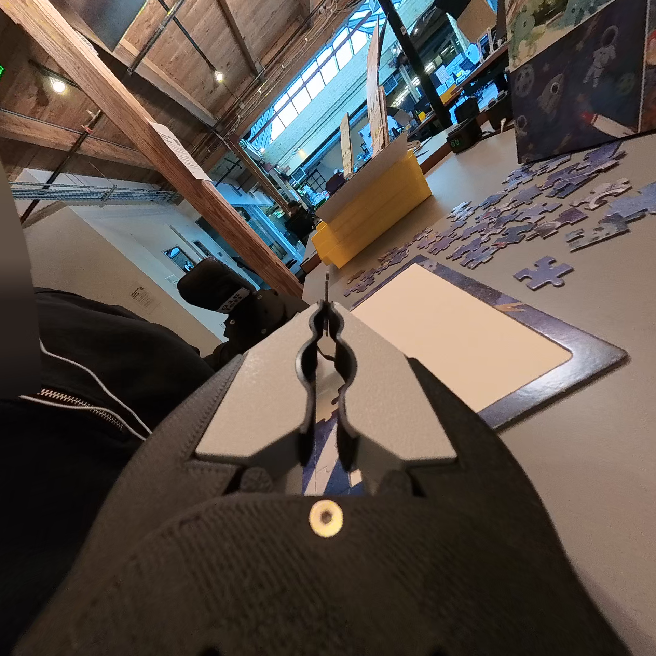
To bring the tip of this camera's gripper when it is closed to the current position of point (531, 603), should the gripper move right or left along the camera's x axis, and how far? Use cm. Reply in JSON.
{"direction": "right", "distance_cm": 3.0}

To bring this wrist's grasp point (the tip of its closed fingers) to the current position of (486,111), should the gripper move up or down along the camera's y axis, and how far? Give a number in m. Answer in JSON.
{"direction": "up", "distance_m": 0.477}

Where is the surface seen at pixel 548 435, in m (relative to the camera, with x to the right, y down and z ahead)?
(0.106, 0.051, 0.132)

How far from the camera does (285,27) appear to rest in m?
4.535

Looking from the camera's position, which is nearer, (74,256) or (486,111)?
(486,111)

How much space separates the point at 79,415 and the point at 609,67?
57.4 cm

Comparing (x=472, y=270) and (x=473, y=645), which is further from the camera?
(x=472, y=270)

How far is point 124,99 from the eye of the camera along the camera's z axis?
5.520ft

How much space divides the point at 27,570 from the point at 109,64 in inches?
174.11

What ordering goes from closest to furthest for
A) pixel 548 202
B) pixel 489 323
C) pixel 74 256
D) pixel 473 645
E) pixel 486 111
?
1. pixel 473 645
2. pixel 489 323
3. pixel 548 202
4. pixel 486 111
5. pixel 74 256

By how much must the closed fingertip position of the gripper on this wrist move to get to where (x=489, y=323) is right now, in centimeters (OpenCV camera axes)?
(12.4, 1.1, 5.8)

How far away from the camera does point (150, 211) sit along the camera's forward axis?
4.527 m

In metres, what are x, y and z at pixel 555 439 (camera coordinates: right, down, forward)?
(0.107, 0.052, 0.129)

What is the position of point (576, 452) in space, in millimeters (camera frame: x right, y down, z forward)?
(109, 54, 120)

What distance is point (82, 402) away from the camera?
0.247 metres

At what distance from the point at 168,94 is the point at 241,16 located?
151.0 cm

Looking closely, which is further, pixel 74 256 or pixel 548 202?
pixel 74 256

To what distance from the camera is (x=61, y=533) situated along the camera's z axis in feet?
0.592

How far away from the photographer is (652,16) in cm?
22.1

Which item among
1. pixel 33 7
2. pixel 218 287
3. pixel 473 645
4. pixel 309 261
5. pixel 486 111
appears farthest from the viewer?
pixel 33 7

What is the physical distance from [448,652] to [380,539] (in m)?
0.015

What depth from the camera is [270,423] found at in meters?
0.071

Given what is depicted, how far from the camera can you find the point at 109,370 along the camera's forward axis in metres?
0.293

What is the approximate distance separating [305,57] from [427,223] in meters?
6.400

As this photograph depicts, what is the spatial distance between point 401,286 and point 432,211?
0.797 ft

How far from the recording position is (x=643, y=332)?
5.37 inches

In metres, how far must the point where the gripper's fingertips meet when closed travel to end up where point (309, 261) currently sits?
0.857
